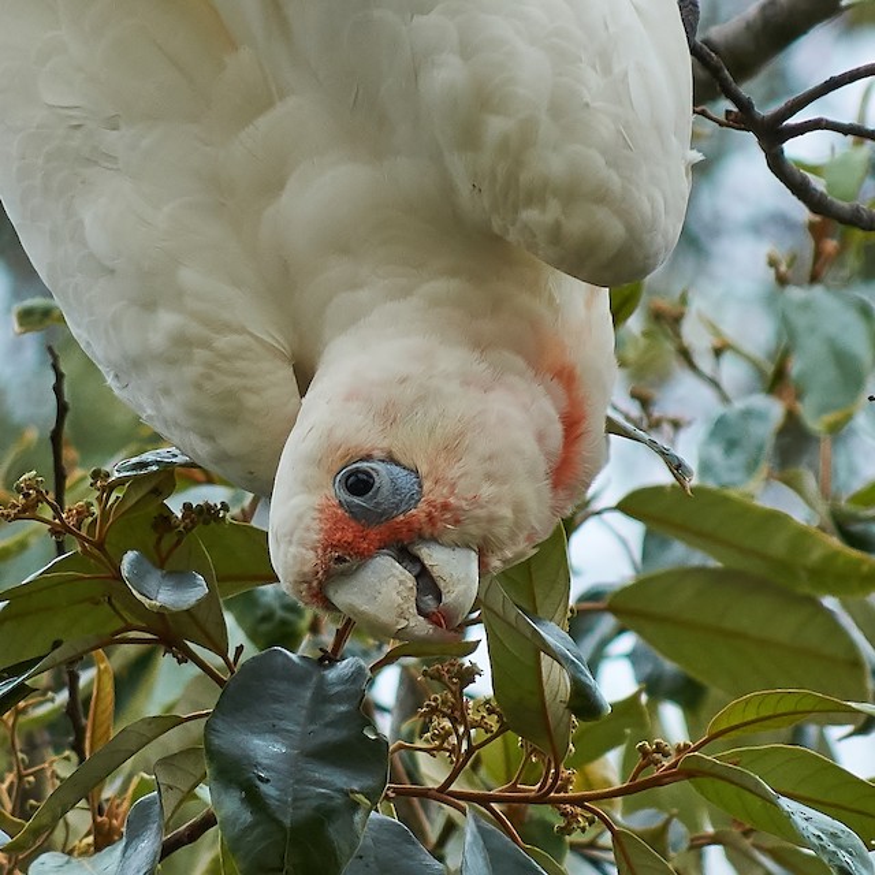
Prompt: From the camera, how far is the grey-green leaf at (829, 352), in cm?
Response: Its depth is about 59.1 centimetres.

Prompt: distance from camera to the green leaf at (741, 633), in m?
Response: It's roughly 0.541 metres from the lens.

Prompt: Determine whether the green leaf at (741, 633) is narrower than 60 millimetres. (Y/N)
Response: Y

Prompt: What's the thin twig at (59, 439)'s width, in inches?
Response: 0.1 inches, roughly.

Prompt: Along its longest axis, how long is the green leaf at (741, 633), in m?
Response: around 0.070 metres

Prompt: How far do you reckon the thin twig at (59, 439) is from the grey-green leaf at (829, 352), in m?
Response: About 0.231 metres.

